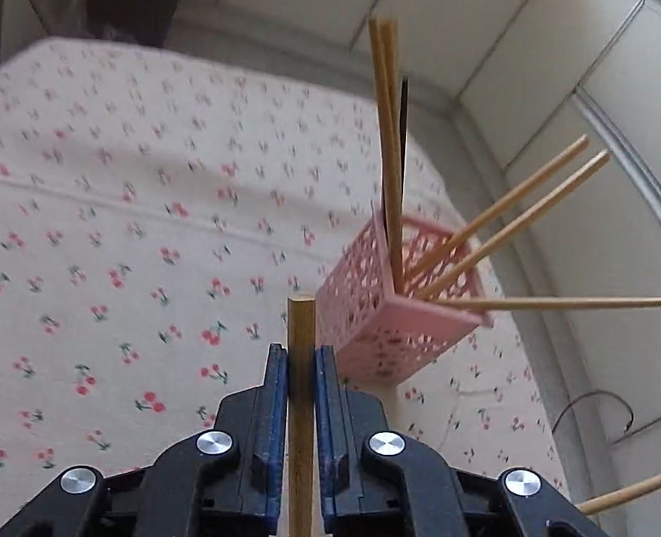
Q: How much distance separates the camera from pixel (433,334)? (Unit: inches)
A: Approximately 10 inches.
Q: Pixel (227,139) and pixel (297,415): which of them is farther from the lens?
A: Pixel (227,139).
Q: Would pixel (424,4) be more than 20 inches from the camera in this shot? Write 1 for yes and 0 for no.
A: 1
